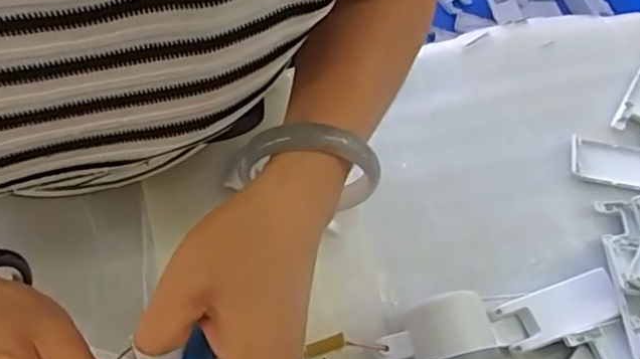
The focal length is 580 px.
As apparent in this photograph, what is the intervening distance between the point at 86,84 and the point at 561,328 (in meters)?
0.369

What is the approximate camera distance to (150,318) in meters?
0.239

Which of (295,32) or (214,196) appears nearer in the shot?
(295,32)

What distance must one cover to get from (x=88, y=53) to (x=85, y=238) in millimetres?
255

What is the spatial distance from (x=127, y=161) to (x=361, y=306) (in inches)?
8.90

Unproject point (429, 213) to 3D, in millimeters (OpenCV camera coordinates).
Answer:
(92, 29, 492)

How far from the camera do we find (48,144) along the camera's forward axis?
28.4 centimetres

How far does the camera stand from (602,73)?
556mm

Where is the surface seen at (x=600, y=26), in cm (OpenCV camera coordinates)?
(28.0, -15.3, 59.0)

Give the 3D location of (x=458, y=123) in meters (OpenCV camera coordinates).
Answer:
(0.124, -0.050, 0.525)

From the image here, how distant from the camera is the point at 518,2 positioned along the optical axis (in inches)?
36.21

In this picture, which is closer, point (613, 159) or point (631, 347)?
point (631, 347)

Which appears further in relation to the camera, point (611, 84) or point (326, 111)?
point (611, 84)

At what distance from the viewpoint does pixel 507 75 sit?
54.7 cm

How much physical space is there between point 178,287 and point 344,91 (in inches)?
5.78

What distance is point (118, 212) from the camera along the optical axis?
47.7 cm

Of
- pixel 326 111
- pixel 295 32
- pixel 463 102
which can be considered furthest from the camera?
pixel 463 102

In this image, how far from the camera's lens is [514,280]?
1.546 feet

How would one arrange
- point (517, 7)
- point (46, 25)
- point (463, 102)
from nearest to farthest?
point (46, 25)
point (463, 102)
point (517, 7)

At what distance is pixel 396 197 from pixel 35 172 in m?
0.290

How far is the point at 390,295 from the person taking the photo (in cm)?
45.5

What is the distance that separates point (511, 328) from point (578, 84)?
242mm

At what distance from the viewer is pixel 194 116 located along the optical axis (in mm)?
299
